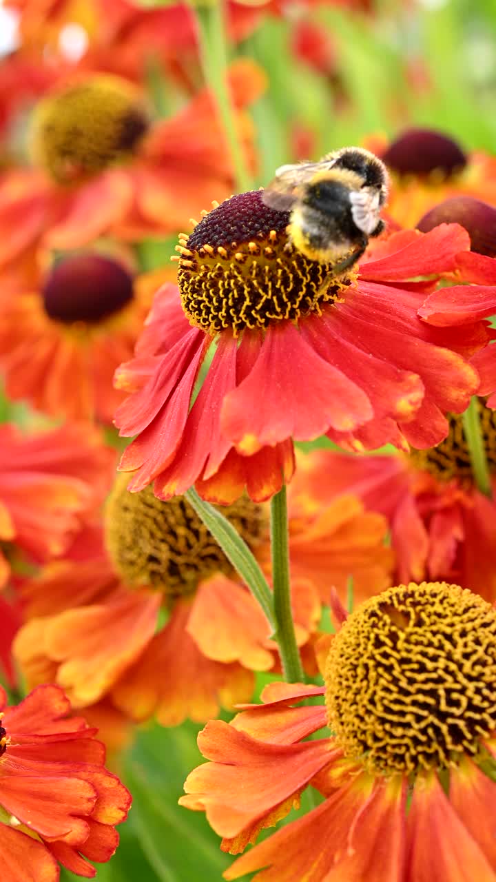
i need the depth for the yellow pollen disc at (250, 270)
=> 21.3 cm.
i need the depth for the daisy-like flower at (182, 603)
=> 27.2 cm.
i need the depth for the orange petal at (248, 776)
=> 19.4 cm.
i need the depth for the green leaf at (235, 552)
=> 20.4 cm.
